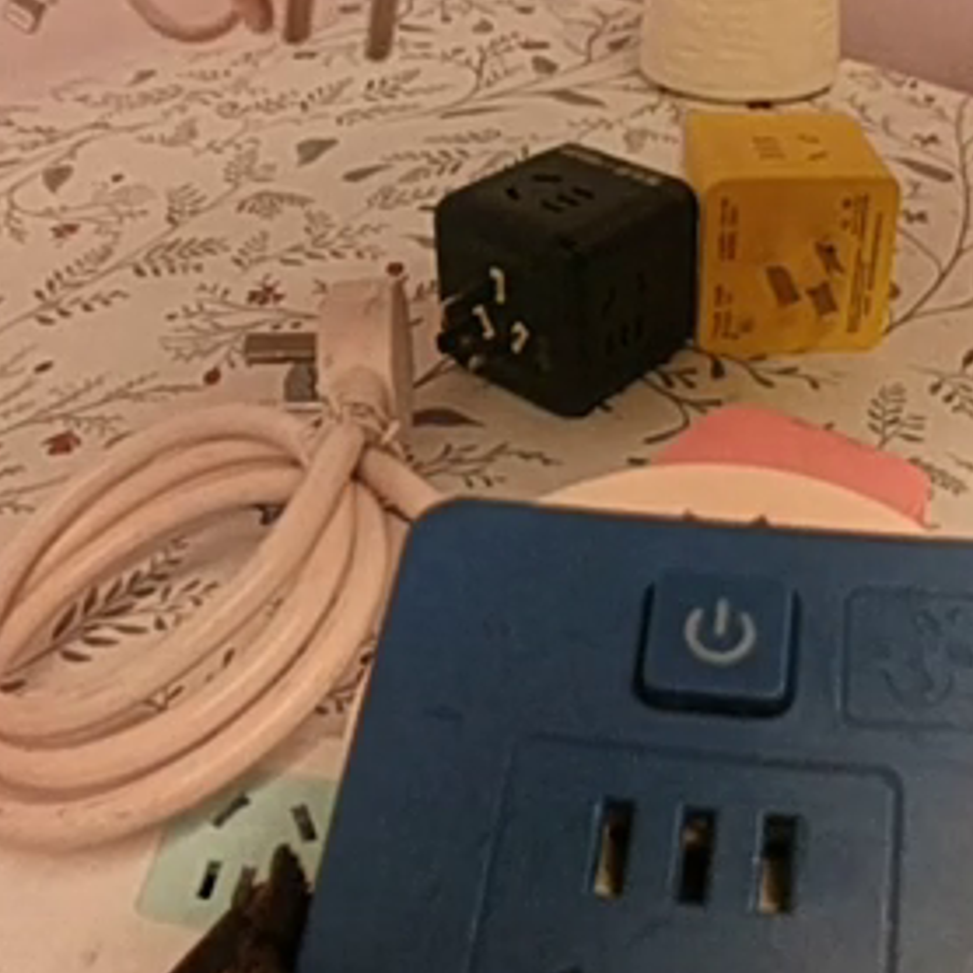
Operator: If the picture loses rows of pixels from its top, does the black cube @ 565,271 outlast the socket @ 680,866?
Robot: no
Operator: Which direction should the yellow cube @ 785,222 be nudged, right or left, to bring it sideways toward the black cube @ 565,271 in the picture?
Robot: left
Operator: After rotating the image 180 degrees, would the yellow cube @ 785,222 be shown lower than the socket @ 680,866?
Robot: yes
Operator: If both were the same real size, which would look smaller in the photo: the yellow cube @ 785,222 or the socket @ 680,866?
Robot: the yellow cube
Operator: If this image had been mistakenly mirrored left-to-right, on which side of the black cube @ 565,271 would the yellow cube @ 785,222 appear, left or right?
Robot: left
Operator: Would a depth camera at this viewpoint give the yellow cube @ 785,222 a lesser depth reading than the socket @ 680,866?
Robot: no
